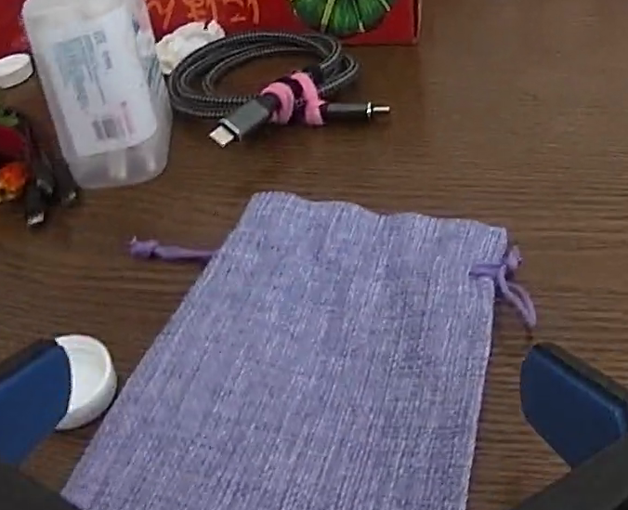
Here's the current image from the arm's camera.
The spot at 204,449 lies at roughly 6.8 inches from the camera.
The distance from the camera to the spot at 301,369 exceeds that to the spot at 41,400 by 3.0 inches.
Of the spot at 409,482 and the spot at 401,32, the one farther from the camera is the spot at 401,32.
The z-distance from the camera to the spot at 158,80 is 11.2 inches.
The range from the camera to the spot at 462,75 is 12.7 inches.
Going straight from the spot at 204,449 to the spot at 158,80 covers 6.8 inches.
